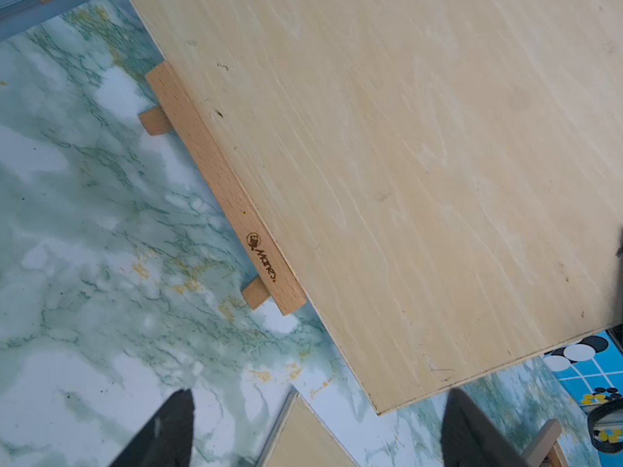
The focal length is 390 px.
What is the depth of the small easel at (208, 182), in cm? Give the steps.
Actual size ≈ 20.2 cm
Endpoints: (146, 75), (285, 314)
Size in pixels = √((285 - 146)² + (314 - 75)²) = 276 px
Distance = focal length × actual size / size in pixels = 390 × 20.2 / 276 = 28.5 cm
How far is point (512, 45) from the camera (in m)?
0.230
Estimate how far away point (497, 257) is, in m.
0.262
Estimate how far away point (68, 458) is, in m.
0.203
